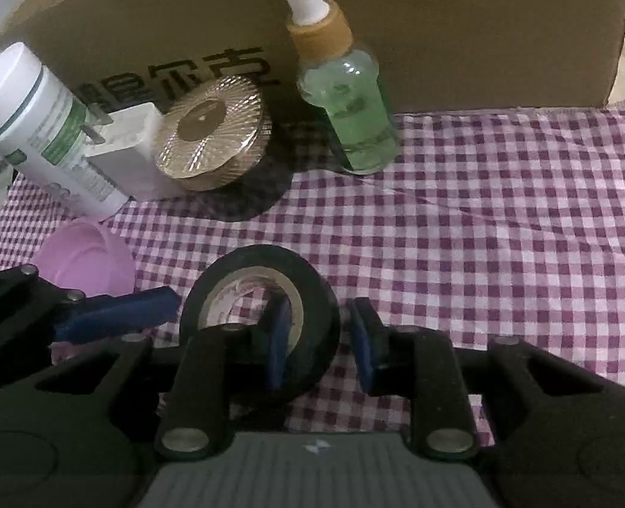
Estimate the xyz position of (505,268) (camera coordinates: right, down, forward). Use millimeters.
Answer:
(79, 7, 172)

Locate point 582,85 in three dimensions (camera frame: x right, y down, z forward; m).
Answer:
(0.130, -0.078, 0.175)

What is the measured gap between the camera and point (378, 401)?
0.166 m

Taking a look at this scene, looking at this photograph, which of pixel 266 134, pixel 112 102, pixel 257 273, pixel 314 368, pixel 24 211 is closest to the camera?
pixel 314 368

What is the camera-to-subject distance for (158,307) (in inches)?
7.88

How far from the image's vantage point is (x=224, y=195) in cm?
21.5

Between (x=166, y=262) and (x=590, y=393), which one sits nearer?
(x=590, y=393)

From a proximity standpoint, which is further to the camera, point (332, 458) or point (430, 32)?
point (430, 32)

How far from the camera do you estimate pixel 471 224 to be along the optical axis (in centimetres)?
18.4

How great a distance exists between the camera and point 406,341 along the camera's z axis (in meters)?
0.098

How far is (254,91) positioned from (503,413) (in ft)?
0.587

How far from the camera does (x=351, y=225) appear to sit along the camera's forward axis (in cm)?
20.7

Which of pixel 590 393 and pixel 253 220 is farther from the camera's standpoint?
pixel 253 220

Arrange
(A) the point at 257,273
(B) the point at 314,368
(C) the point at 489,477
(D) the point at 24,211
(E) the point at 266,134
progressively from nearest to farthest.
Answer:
1. (C) the point at 489,477
2. (B) the point at 314,368
3. (A) the point at 257,273
4. (E) the point at 266,134
5. (D) the point at 24,211

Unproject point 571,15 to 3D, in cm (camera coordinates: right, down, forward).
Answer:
(10.7, -9.5, 14.2)

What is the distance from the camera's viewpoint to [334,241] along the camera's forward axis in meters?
0.207

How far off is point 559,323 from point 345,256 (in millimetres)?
97

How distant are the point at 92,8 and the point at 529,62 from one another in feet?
0.691

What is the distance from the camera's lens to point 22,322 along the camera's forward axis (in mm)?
151

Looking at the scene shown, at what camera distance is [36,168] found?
0.709ft

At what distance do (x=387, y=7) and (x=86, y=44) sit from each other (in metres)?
0.161

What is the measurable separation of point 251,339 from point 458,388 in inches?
1.92

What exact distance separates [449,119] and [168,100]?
0.159m
